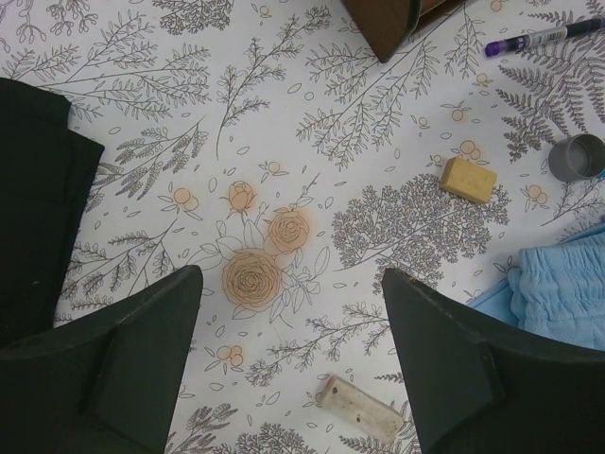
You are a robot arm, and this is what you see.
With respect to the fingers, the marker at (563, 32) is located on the right.
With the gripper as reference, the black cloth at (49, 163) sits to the left.
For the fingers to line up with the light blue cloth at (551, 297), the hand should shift 157 mm to the right.
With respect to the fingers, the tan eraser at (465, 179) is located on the right.
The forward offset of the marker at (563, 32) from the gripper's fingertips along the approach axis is 197 mm.
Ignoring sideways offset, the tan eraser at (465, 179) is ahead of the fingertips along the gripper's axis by 106 mm.
